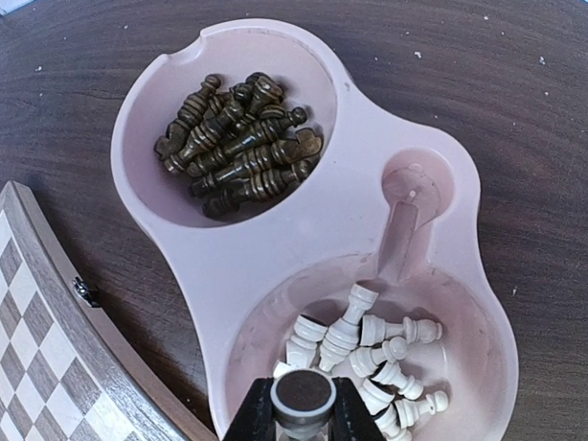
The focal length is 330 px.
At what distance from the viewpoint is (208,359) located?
12.9 cm

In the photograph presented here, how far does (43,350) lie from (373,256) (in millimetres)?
229

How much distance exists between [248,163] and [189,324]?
10.3 centimetres

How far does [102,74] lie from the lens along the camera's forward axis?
25.1cm

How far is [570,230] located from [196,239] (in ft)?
0.743

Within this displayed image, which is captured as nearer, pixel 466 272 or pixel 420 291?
pixel 466 272

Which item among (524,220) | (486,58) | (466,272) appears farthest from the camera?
(486,58)

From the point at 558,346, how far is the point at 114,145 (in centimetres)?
29.6

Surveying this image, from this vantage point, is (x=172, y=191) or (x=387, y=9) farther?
(x=387, y=9)

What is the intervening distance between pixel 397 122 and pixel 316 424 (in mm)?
126

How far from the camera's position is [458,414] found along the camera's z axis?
125 mm

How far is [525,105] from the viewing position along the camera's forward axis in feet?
0.602

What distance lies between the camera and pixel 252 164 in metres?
0.182

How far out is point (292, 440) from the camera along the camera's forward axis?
8.1 centimetres

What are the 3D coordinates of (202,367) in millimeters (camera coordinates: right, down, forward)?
(-55, 89, 178)

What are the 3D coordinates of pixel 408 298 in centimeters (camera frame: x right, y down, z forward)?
(5.8, 4.0, 15.6)

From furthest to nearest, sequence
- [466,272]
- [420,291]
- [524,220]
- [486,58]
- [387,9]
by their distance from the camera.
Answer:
[387,9]
[486,58]
[524,220]
[420,291]
[466,272]

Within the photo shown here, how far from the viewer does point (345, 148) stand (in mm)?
141

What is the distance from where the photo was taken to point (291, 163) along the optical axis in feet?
0.587

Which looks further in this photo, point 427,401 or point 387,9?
point 387,9

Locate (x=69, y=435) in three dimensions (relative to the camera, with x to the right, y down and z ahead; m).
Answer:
(-0.157, 0.150, 0.154)

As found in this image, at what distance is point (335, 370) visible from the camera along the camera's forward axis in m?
0.151

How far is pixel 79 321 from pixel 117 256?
0.053 m
